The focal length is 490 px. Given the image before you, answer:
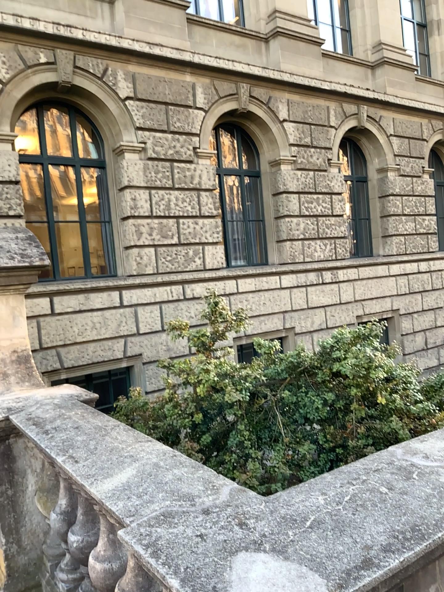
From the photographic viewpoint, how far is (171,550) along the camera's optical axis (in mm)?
1107

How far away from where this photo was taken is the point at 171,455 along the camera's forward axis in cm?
168

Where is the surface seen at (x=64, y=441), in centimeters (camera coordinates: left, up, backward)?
(61, -60, -193)

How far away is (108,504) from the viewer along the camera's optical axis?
4.60 ft

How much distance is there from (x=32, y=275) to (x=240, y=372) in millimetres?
1674

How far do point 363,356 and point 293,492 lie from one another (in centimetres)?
136

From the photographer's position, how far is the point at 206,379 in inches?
104

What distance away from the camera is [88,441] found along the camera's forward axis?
6.18ft

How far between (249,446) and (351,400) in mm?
653

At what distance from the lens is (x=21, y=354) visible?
10.9ft

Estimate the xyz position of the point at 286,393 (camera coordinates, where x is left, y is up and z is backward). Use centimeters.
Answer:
(-41, -65, -309)

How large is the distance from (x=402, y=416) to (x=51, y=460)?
1939 mm

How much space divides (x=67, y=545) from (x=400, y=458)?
1.55 metres

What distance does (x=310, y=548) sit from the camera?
1.07m

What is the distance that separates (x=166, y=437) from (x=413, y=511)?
2.06m

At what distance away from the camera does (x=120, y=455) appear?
5.60ft

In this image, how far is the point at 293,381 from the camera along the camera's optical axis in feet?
11.0

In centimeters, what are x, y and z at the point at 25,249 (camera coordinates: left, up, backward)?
(137, 28, -345)
